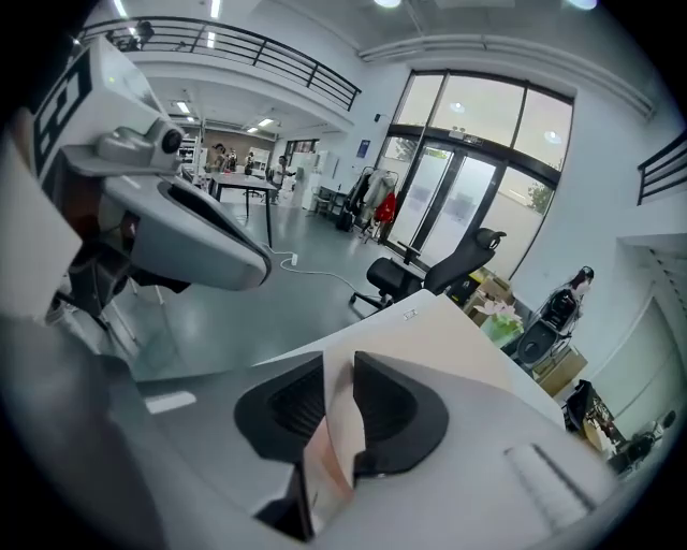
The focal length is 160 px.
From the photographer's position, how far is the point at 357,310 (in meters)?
1.44

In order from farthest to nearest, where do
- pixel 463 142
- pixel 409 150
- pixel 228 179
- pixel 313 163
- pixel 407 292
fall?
pixel 313 163 → pixel 409 150 → pixel 463 142 → pixel 228 179 → pixel 407 292

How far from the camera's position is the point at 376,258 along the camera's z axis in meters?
2.65

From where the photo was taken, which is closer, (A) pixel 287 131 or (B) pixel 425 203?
(B) pixel 425 203

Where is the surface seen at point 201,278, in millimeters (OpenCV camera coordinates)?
(-80, 4, 71)

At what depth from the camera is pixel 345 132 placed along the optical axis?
11.242 ft

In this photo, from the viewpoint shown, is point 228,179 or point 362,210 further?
point 362,210

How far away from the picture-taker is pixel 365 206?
3.28 m

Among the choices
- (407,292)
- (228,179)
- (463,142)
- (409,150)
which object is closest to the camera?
(407,292)

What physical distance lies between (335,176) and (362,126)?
1.44 m

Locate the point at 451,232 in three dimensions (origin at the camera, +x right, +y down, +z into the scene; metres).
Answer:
(1.855, -0.696, 2.529)

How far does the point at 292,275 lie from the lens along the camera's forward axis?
1.57 metres

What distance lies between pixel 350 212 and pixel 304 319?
2899mm

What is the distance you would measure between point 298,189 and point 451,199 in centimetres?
406.2

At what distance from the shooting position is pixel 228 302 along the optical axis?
3.373ft

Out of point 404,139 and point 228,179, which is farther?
point 404,139

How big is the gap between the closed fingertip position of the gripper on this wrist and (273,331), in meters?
1.06

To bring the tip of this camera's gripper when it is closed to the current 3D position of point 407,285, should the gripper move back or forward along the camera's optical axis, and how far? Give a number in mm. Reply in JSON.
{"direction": "forward", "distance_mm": 872}

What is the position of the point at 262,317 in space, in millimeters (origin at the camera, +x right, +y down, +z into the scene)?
(-597, 324, 1048)

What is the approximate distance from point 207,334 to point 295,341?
0.56 meters

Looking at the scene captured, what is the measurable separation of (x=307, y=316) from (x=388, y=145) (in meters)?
3.86

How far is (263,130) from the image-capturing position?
4.10m

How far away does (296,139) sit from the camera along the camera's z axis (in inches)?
191.55

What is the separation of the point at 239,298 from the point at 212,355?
49.4cm

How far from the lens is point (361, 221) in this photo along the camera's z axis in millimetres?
3742

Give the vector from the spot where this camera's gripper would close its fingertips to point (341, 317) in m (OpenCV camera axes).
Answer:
(-0.032, 0.327, 1.209)

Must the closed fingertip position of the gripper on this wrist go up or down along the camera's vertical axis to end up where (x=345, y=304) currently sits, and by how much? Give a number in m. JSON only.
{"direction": "down", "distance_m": 0.247}
